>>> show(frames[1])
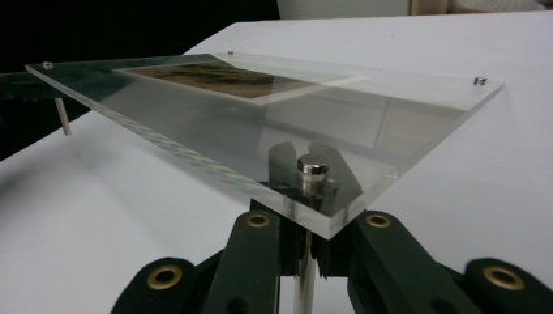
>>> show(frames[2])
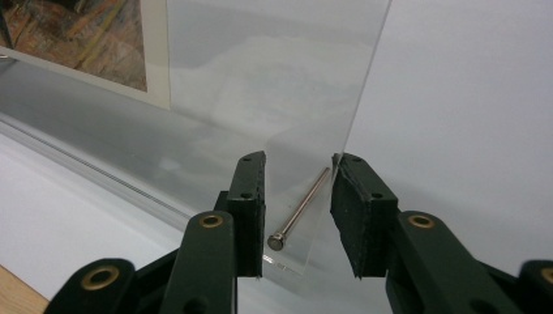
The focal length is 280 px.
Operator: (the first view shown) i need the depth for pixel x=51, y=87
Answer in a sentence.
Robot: Seen from the camera, pixel x=51, y=87 lies at a depth of 25.8 cm.
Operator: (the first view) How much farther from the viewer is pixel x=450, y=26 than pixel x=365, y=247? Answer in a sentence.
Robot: How much farther pixel x=450, y=26 is than pixel x=365, y=247 from the camera: 25.4 cm.
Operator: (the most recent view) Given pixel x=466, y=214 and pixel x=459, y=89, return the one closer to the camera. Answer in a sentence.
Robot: When pixel x=466, y=214 and pixel x=459, y=89 are compared by distance to the camera, the closer is pixel x=466, y=214.
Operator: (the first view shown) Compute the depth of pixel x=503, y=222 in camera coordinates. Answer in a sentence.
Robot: From where the picture was taken, pixel x=503, y=222 is about 14.3 cm away.
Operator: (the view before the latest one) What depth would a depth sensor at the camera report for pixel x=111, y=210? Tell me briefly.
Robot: Pixel x=111, y=210 sits 22.8 cm from the camera.
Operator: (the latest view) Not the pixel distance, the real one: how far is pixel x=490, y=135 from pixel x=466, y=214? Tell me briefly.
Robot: The estimated distance from pixel x=466, y=214 to pixel x=490, y=135 is 6.5 cm.
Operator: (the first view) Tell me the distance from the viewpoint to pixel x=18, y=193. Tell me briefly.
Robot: The depth of pixel x=18, y=193 is 28.3 cm.
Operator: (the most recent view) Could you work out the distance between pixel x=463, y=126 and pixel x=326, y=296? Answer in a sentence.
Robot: Measured in 3D, the distance from pixel x=463, y=126 to pixel x=326, y=296 is 14.2 cm.
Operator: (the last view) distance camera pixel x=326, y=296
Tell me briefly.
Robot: The distance between the lens and pixel x=326, y=296 is 13.1 cm.
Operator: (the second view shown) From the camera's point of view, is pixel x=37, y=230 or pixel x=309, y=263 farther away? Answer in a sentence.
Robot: As for pixel x=309, y=263 and pixel x=37, y=230, the farther away is pixel x=37, y=230.
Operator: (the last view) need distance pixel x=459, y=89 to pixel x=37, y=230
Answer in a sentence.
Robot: The direct distance between pixel x=459, y=89 and pixel x=37, y=230 works out to 29.1 cm.
